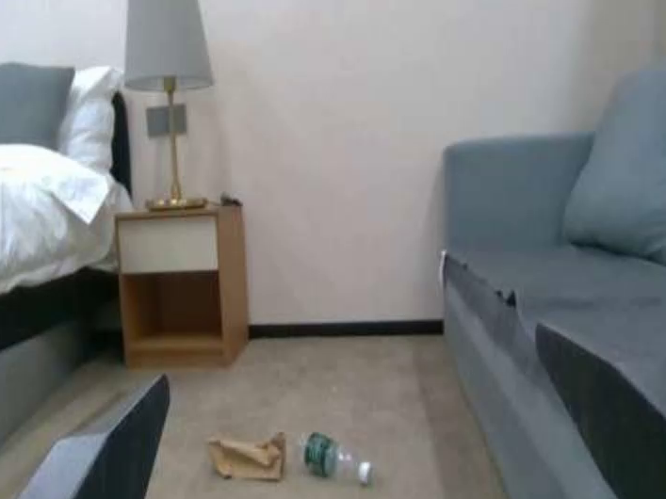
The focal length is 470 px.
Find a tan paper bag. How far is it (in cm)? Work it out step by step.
Pixel: (235, 459)
Endpoints: (210, 456), (284, 456)
Span in pixels = 284 − 210 = 74 px
Physical span ≈ 17.1 cm
Distance = focal length × physical span ÷ span in pixels = 470 × 17.1 ÷ 74 = 108.6 cm
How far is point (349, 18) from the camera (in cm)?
176.3
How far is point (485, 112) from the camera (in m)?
1.754
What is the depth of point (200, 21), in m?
1.646
